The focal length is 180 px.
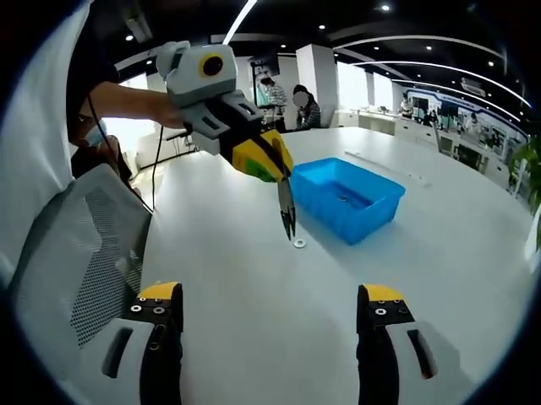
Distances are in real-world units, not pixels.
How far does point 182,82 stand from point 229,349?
0.817 ft

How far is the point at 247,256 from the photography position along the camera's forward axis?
209mm

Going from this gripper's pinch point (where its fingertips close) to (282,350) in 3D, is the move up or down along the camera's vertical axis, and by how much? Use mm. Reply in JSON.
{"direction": "down", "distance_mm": 55}

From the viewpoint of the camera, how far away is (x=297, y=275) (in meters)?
0.178

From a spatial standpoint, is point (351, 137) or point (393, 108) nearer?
point (351, 137)

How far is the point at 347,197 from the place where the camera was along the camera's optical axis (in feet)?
0.977

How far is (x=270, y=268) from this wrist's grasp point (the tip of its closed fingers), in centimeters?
6.4

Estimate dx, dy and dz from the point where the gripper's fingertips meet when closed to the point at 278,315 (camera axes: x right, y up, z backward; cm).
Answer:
(0.2, -3.7, -1.4)

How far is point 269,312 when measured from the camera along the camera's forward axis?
0.143m

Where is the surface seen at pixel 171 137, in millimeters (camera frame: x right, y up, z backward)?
(-473, 327, -702)

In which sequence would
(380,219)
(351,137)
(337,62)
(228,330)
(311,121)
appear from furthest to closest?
(337,62) > (311,121) > (351,137) > (380,219) > (228,330)

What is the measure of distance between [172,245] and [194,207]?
0.344 ft

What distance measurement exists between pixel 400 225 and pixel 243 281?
0.764 ft

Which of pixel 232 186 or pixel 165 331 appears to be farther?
pixel 232 186

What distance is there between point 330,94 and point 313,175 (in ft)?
14.293

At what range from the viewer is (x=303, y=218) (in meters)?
0.263

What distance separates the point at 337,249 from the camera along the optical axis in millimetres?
202

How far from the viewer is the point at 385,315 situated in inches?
3.33

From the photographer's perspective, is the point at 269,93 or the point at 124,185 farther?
the point at 269,93

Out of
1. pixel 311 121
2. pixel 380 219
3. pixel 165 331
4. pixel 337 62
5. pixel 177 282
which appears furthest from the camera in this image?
pixel 337 62

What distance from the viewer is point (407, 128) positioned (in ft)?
5.742

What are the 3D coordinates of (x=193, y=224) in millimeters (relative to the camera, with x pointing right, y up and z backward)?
(-128, -30, -272)

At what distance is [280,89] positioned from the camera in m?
2.210

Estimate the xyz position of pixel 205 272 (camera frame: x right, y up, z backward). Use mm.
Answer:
(-77, -77, -189)

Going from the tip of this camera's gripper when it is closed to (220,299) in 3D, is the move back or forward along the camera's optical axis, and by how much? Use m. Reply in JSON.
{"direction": "forward", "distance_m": 0.032}

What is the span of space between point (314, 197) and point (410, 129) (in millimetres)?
2553

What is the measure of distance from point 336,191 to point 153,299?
31.5cm
